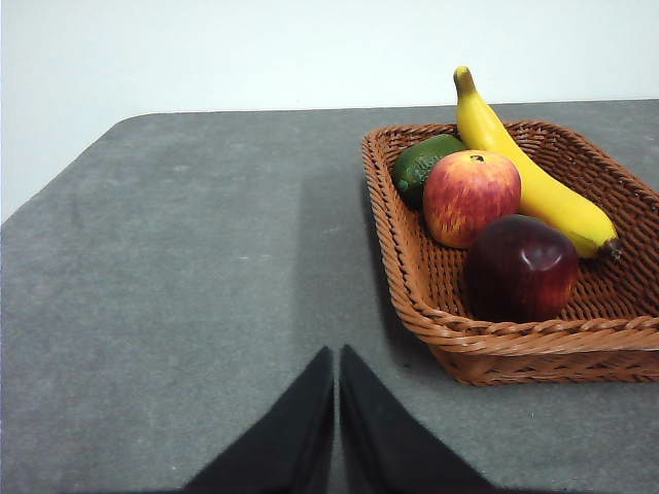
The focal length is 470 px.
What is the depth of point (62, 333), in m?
0.302
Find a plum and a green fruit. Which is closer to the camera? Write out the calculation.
Plum: at (521, 269), depth: about 25.7 cm
Green fruit: at (425, 163), depth: about 38.4 cm
Depths: 25.7 < 38.4
Closer: plum
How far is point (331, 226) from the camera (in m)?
0.413
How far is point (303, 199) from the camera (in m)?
0.459
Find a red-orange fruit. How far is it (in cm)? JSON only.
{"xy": [471, 196], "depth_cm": 32.0}
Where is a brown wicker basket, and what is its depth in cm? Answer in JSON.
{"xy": [493, 337], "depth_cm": 21.0}
